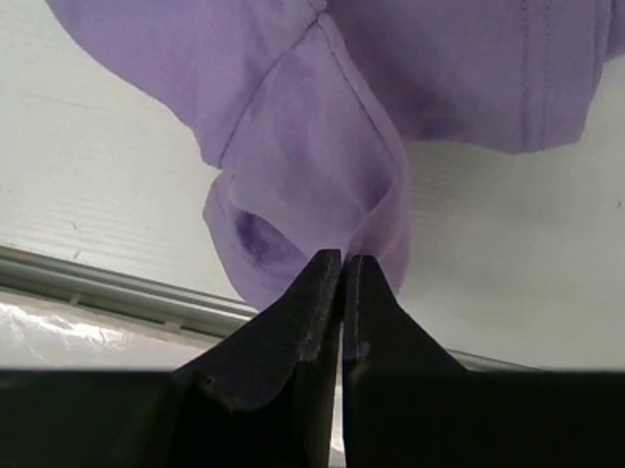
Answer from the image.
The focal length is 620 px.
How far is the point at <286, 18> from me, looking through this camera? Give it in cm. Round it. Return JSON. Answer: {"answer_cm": 19}
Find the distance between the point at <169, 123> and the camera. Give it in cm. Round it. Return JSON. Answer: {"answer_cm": 25}
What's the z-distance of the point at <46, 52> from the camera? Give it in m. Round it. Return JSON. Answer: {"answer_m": 0.25}
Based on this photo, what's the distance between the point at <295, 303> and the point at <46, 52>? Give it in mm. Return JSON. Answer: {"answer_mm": 191}
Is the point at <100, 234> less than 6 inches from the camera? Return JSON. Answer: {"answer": false}
